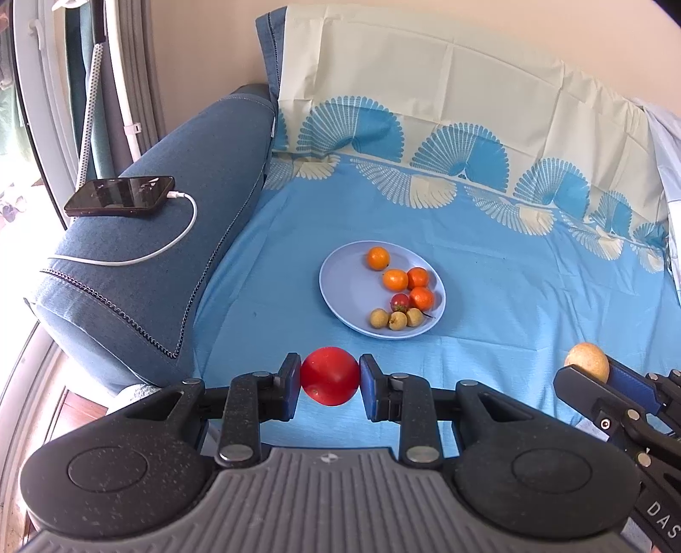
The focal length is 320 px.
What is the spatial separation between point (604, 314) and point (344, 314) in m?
0.57

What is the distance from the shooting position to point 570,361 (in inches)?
4.77

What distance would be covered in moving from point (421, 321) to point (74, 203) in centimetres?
52.0

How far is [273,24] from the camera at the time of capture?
56.2 centimetres

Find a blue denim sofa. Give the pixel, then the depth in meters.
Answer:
(170,238), 0.334 meters

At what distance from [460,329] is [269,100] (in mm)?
682

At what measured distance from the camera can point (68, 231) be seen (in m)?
0.29

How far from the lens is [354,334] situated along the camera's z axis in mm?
430

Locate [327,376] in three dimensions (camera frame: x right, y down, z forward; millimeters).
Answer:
(-2, 40, 135)

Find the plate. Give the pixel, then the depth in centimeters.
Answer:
(340, 277), 49.1 centimeters

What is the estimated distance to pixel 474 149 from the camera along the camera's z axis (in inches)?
27.07

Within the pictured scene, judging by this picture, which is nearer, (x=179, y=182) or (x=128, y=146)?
(x=179, y=182)

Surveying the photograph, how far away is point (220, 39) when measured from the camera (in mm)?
690

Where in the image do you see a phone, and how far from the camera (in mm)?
(121,196), 327 mm

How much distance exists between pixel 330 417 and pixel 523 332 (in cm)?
34.5

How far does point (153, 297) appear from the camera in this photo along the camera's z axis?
30.6 centimetres

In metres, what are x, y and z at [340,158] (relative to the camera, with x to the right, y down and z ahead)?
(0.019, -0.301, 0.711)

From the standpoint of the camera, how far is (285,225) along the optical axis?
570 mm

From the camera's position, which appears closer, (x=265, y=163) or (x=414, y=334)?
(x=414, y=334)
